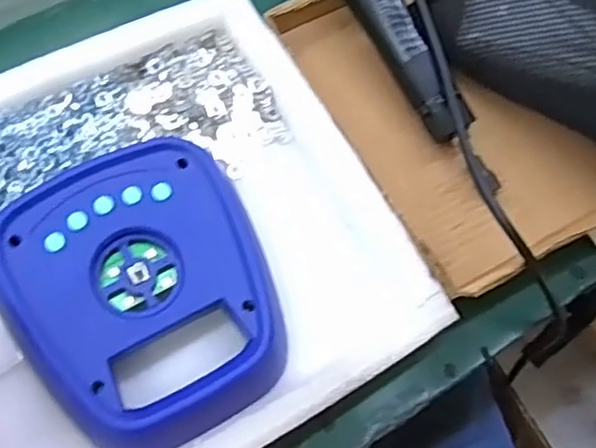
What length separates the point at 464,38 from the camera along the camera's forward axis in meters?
0.520

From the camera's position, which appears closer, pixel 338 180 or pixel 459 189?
pixel 338 180

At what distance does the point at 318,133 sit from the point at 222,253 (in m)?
0.121

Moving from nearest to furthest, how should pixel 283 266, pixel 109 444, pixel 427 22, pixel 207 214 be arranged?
pixel 109 444
pixel 207 214
pixel 283 266
pixel 427 22

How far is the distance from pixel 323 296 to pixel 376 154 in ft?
0.456

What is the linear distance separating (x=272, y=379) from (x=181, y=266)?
8.7 cm

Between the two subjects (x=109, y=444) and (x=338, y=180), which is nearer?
(x=109, y=444)

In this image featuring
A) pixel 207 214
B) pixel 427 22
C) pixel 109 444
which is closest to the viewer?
pixel 109 444

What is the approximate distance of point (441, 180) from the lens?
1.616 ft

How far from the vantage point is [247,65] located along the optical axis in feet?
1.542

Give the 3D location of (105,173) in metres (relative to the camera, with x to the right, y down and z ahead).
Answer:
(-0.121, -0.032, 0.391)

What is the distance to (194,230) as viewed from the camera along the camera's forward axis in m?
0.389

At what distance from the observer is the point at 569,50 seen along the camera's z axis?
49.3 cm

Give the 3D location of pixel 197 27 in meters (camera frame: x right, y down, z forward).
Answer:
(-0.075, -0.148, 0.471)

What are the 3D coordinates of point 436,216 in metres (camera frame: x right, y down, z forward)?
(0.101, -0.006, 0.488)

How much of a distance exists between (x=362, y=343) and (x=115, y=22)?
307 mm

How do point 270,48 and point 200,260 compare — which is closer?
point 200,260

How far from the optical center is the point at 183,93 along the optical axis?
456 millimetres

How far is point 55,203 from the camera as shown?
0.379 metres

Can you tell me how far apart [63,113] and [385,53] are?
243mm

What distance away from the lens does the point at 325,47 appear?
52.6 cm

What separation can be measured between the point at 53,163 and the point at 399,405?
0.912 feet

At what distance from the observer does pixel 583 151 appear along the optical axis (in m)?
0.504
